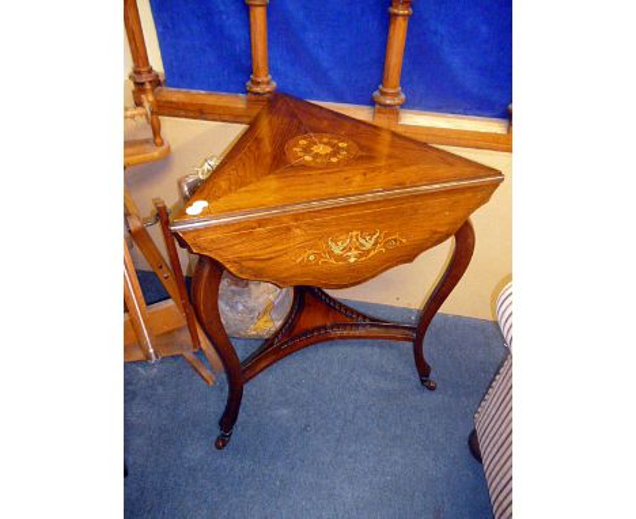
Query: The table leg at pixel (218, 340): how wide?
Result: 4.4 cm
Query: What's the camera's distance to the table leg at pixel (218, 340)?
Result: 168.0 cm
